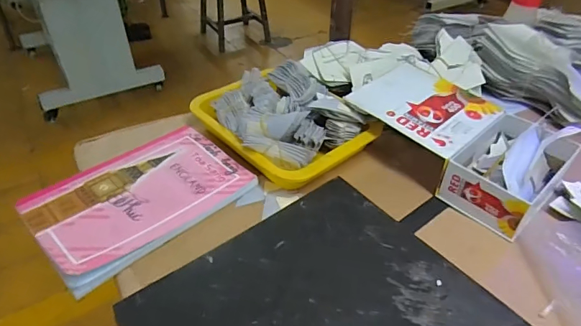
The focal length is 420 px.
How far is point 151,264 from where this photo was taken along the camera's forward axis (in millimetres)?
476

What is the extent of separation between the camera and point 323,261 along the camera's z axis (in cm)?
45.7

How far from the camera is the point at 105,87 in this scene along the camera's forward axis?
1.828 meters

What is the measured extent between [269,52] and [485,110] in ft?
6.351

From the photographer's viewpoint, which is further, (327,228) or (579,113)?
(579,113)

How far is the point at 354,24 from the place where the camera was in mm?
2182

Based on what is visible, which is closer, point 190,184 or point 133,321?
point 133,321

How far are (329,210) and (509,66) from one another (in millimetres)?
411

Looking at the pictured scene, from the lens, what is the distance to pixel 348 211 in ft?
1.678

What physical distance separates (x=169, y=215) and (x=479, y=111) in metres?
0.436

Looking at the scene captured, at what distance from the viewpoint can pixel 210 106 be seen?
644 mm

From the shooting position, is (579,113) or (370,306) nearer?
(370,306)

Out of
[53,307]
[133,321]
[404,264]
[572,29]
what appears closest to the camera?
[133,321]

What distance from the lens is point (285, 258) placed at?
1.503ft

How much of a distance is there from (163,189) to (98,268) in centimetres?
13.1

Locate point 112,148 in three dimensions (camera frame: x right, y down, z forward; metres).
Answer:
(-0.270, -0.021, 0.643)

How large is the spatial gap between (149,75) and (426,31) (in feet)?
4.833

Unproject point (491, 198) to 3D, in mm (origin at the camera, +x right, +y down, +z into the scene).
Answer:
(237, 42, 500)

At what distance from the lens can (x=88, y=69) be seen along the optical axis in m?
1.758

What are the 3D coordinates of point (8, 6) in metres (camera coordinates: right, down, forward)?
(-1.408, -0.786, 2.123)

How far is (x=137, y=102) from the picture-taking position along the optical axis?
1908 millimetres

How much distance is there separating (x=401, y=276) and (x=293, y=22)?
2128 mm

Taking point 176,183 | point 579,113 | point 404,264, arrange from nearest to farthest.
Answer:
point 404,264
point 176,183
point 579,113
